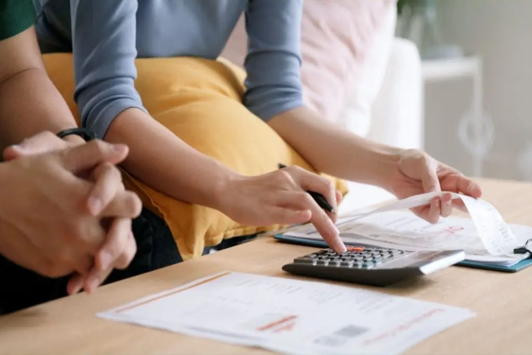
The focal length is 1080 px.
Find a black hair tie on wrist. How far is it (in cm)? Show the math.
Position in the image: (78, 132)
Endpoints: (59, 132), (95, 135)
Size in the image = sqrt((95 - 59)**2 + (135 - 132)**2) = 36 px
True size ~ 3.8 cm
Depth = focal length * true size / size in the image = 1080 * 3.8 / 36 = 114.0 cm
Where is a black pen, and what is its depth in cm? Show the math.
Position in the image: (317, 197)
Endpoints: (279, 163), (335, 213)
Size in the image = sqrt((335 - 279)**2 + (213 - 163)**2) = 75 px
True size ~ 8.5 cm
Depth = focal length * true size / size in the image = 1080 * 8.5 / 75 = 122.4 cm
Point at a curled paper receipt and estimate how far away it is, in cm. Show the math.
Position in the image: (477, 213)
Endpoints: (341, 216), (517, 240)
Size in the image = sqrt((517 - 341)**2 + (240 - 216)**2) = 178 px
True size ~ 20.0 cm
Depth = focal length * true size / size in the image = 1080 * 20.0 / 178 = 121.3 cm
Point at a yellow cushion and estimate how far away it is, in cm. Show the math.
Position in the image: (201, 128)
Endpoints: (63, 53), (278, 227)
Size in the image = sqrt((278 - 63)**2 + (227 - 53)**2) = 277 px
True size ~ 35.9 cm
Depth = focal length * true size / size in the image = 1080 * 35.9 / 277 = 140.0 cm
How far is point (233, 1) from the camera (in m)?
1.58
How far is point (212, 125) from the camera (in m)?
1.37
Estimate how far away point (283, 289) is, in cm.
105.2
